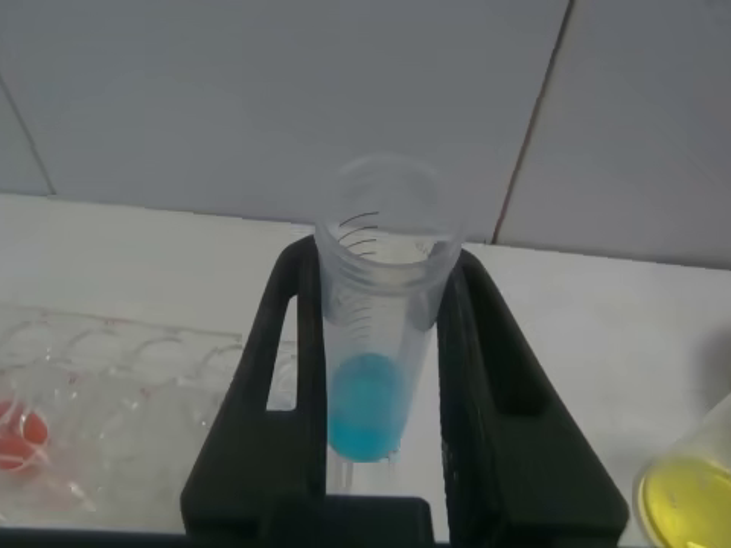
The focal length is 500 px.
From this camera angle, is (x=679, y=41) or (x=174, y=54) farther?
(x=174, y=54)

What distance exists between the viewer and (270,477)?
0.068 m

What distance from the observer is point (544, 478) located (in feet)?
0.228

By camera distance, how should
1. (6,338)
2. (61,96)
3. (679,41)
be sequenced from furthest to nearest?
(61,96) → (6,338) → (679,41)

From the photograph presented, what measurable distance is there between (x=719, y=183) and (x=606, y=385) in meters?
0.173

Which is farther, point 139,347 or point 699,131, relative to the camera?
point 699,131

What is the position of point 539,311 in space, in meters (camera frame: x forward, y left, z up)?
(0.380, -0.130, -0.028)

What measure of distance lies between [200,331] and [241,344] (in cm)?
3.4

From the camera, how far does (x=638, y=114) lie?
0.342 metres

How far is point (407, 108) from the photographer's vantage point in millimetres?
354

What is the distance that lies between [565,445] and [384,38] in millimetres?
305

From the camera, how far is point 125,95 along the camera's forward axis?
0.365 meters

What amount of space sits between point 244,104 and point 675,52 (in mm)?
283

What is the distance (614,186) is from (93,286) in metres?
0.408

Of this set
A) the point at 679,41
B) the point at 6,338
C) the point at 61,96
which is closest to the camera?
the point at 679,41

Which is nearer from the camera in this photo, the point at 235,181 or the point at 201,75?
the point at 201,75

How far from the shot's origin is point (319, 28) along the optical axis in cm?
32.0

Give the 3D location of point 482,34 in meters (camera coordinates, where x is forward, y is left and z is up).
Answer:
(0.315, -0.072, 0.150)

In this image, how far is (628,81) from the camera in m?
0.326

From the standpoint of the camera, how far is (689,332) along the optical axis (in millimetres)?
374

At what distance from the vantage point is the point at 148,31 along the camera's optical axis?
0.330 meters

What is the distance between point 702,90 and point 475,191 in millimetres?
155

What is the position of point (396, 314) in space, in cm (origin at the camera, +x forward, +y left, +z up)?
(11.1, -0.7, -0.9)
